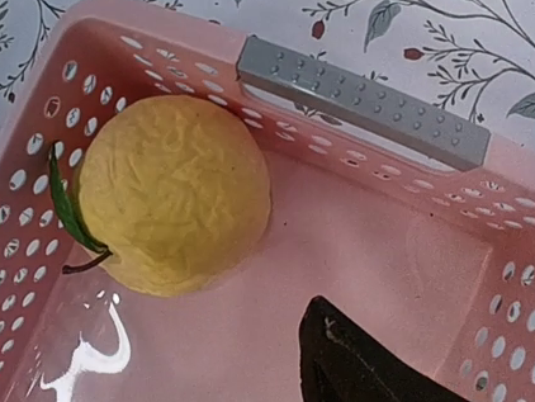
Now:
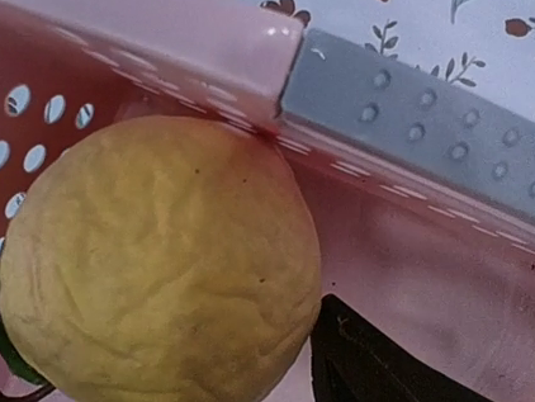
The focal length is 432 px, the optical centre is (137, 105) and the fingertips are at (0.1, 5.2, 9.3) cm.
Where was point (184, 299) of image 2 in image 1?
[193, 173]
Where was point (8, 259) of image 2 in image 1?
[90, 162]
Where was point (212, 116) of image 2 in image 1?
[204, 97]
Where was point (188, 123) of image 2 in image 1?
[191, 97]
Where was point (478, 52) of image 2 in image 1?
[383, 70]
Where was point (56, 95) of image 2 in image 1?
[108, 86]
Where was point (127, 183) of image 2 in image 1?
[161, 119]
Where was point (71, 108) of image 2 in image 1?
[114, 97]
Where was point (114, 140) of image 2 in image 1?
[151, 101]
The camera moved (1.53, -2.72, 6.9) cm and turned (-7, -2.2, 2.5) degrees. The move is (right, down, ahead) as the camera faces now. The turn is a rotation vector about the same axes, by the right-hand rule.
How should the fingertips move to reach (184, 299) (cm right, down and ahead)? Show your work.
Same point in image 1: (193, 173)
Lens distortion: large, but it has little effect on this depth
Corrected for the turn = (193, 173) rotated by (7, 2.2, -2.5) degrees = (211, 117)
Shift in y = 117 - 299 = -182 px
Pixels from centre = 117 - 105 = 12 px
Depth = (focal length * move down - pixels from centre * move ahead) / shift = (432 * (-2.72) - 12 * 6.9) / (-182) = (-1175.04 - 82.8) / (-182) = -1257.84 / (-182) = 6.9 cm
Right of the camera ~ 0.8 cm
Down from the camera ~ 3.3 cm
Offset = (right, down, depth) - fingertips = (0.8, 3.3, 6.9) - (0.1, 5.2, 9.3) = (0.7, -1.9, -2.4) cm
Is that point where the fingertips would close? no
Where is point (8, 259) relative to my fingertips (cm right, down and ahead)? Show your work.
Same point in image 1: (90, 162)
Lens distortion: large, but it has little effect on this depth
Corrected for the turn = (90, 162) rotated by (7, 2.2, -2.5) degrees = (108, 110)
Shift in y = 110 - 259 = -149 px
Pixels from centre = 110 - 105 = 5 px
Depth = (focal length * move down - pixels from centre * move ahead) / shift = (432 * (-2.72) - 5 * 6.9) / (-149) = (-1175.04 - 34.5) / (-149) = -1209.54 / (-149) = 8.1 cm
Right of the camera ~ -2.6 cm
Down from the camera ~ 3.1 cm
Offset = (right, down, depth) - fingertips = (-2.6, 3.1, 8.1) - (0.1, 5.2, 9.3) = (-2.7, -2.1, -1.2) cm
Is that point where the fingertips would close? no
